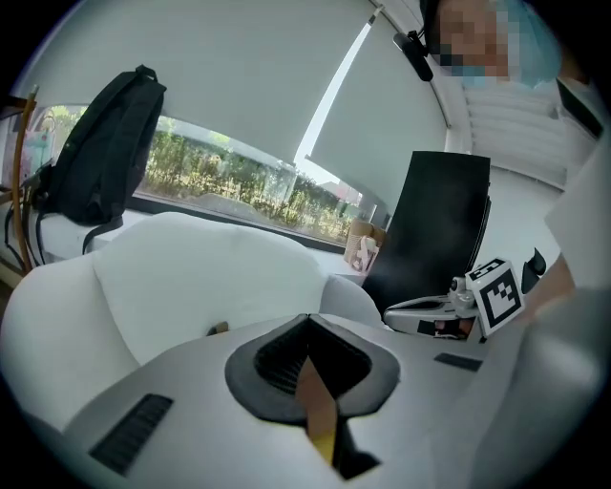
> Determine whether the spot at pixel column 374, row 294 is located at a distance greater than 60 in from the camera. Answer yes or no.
No
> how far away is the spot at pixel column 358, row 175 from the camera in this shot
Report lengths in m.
Around 0.71 m
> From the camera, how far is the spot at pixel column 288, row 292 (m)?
Around 0.29 m
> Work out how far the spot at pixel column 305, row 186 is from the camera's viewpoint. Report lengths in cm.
Around 76 cm
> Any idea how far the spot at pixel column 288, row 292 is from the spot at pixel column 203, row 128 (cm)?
Around 62 cm
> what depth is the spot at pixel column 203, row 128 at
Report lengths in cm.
Around 37 cm
